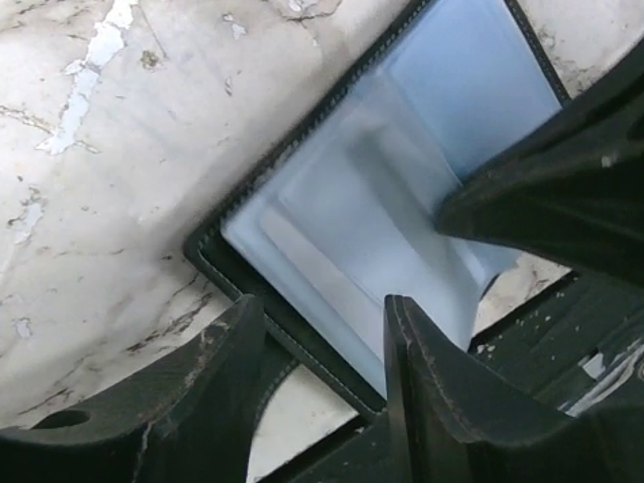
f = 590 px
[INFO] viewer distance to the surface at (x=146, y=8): 17 centimeters
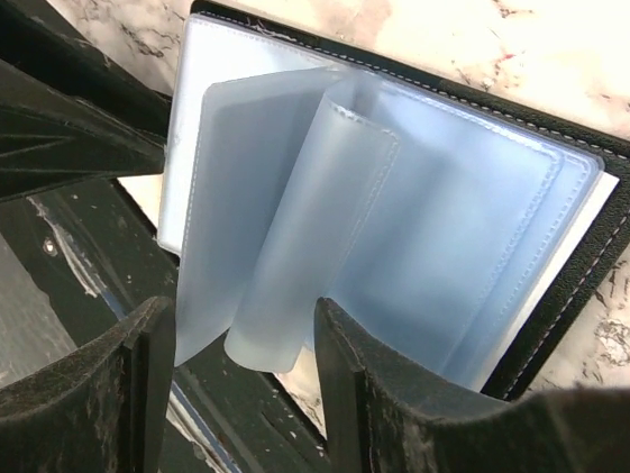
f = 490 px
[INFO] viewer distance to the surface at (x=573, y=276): 13 centimeters
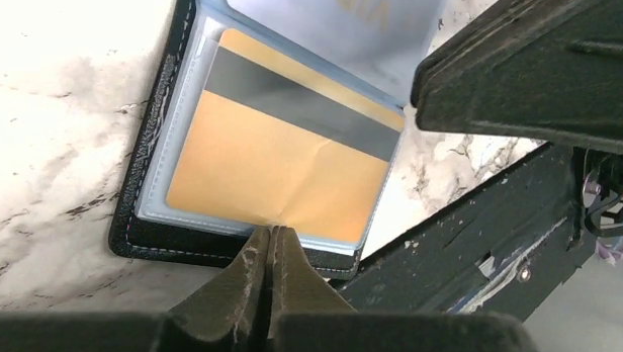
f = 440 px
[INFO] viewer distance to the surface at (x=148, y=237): 13 centimeters
